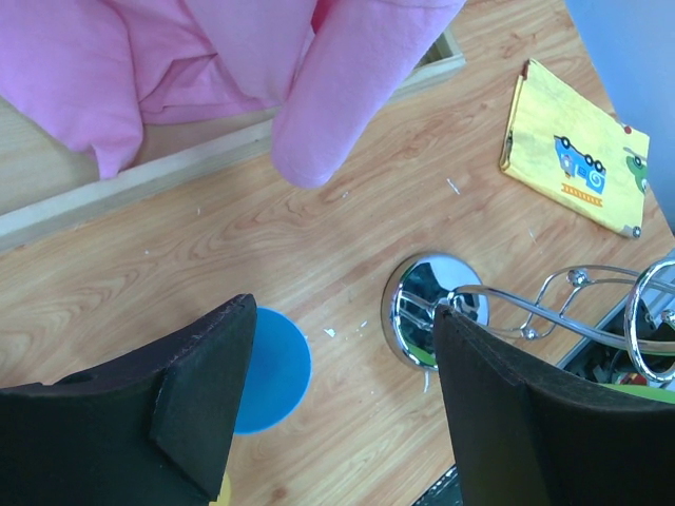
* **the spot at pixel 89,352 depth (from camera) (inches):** 14.7
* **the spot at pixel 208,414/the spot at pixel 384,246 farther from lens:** spot at pixel 384,246
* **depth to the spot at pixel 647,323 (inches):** 25.1
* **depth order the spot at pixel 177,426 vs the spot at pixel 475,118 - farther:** spot at pixel 475,118
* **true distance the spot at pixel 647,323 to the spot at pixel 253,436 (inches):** 24.1
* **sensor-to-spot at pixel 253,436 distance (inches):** 16.5
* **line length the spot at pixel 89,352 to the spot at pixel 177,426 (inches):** 14.0
